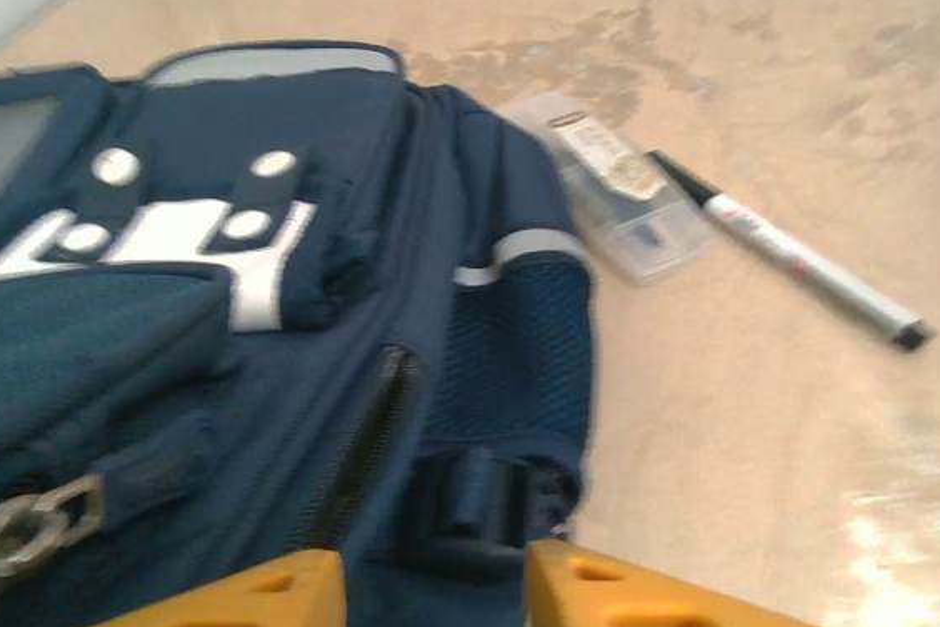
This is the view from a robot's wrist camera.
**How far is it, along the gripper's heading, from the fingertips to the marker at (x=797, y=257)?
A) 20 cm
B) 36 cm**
A) 20 cm

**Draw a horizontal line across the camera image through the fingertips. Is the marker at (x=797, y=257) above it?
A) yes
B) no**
A) yes

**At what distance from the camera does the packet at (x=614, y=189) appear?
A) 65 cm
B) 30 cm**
B) 30 cm

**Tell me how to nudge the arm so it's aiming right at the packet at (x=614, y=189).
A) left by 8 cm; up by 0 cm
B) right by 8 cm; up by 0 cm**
B) right by 8 cm; up by 0 cm

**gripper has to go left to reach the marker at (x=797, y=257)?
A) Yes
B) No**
B) No

